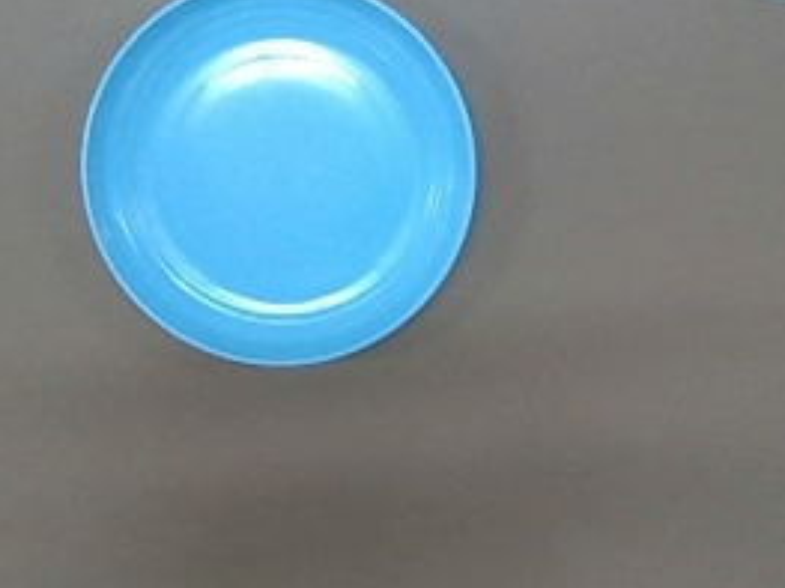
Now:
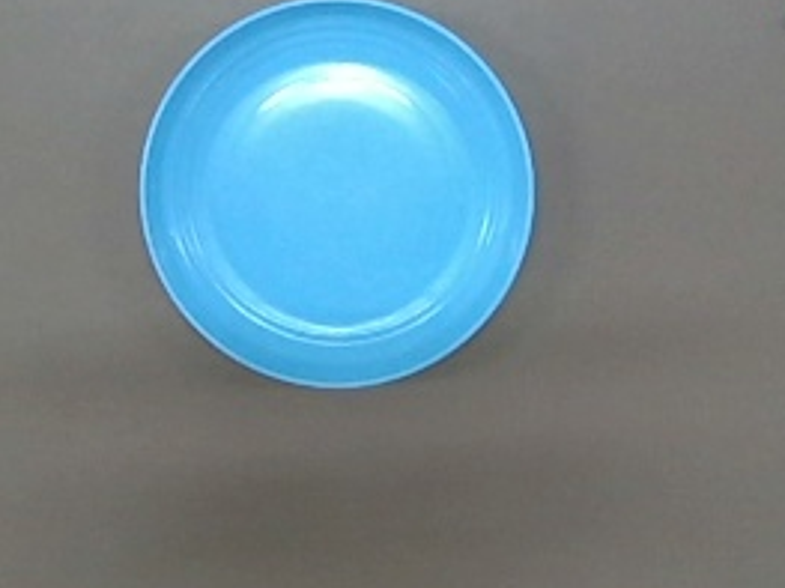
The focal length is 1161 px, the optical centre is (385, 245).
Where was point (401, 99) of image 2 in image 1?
[339, 74]
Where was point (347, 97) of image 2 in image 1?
[285, 74]
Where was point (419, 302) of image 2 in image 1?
[368, 277]
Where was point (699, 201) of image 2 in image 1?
[645, 161]
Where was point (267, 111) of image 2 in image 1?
[206, 93]
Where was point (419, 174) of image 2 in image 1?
[361, 148]
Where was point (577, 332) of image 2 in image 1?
[529, 299]
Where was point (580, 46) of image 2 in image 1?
[516, 11]
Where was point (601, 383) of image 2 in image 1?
[556, 349]
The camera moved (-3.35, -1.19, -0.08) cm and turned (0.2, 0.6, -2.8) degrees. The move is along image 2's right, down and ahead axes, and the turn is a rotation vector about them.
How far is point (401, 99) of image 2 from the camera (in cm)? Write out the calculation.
Same point in image 1: (339, 74)
Lens distortion: small
With the camera's turn undone = (339, 74) rotated by (-0.2, -0.6, 2.8) degrees = (335, 76)
Shift in x = 335 - 401 = -66 px
Pixels from centre = 335 - 385 = -50 px
Depth = (focal length · move right - pixels from centre · move ahead) / shift = (1161 · (-3.35) - (-50) · (-0.08)) / (-66) = (-3889.35 - 4) / (-66) = -3893.35 / (-66) = 59.0 cm
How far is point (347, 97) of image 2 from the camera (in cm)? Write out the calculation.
Same point in image 1: (285, 74)
Lens distortion: small
With the camera's turn undone = (285, 74) rotated by (-0.2, -0.6, 2.8) degrees = (281, 73)
Shift in x = 281 - 347 = -66 px
Pixels from centre = 281 - 385 = -104 px
Depth = (focal length · move right - pixels from centre · move ahead) / shift = (1161 · (-3.35) - (-104) · (-0.08)) / (-66) = (-3889.35 - 8.32) / (-66) = -3897.67 / (-66) = 59.1 cm
